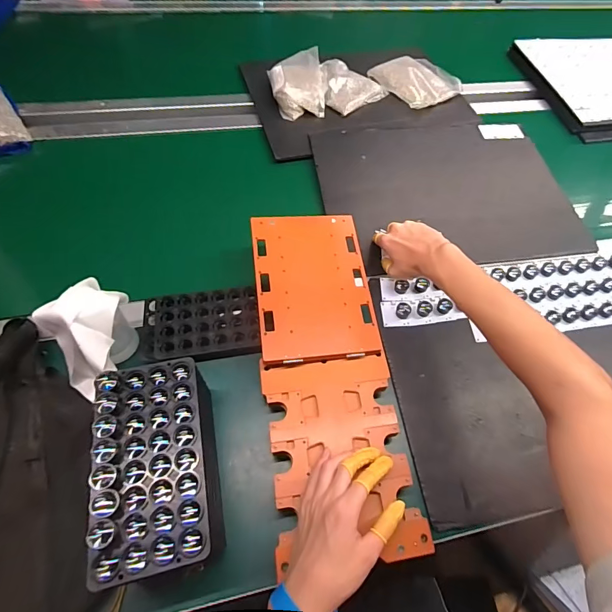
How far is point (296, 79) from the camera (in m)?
0.829
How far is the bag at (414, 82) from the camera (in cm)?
92.1
